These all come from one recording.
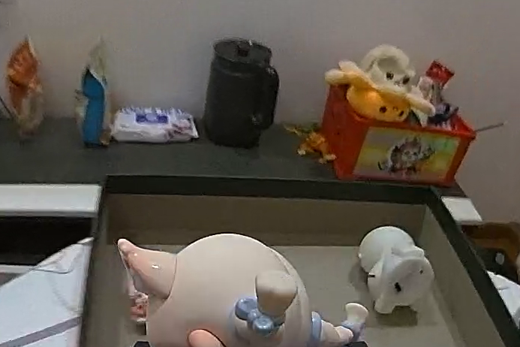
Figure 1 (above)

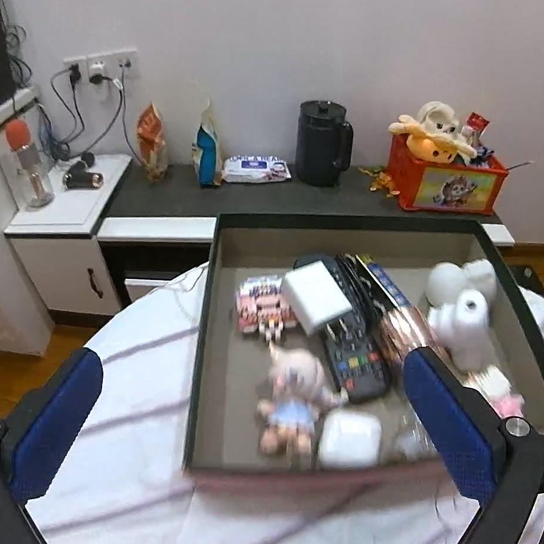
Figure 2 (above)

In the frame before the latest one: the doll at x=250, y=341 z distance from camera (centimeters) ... 9
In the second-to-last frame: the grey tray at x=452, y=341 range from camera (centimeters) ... 33
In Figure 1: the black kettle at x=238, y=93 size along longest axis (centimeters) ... 25
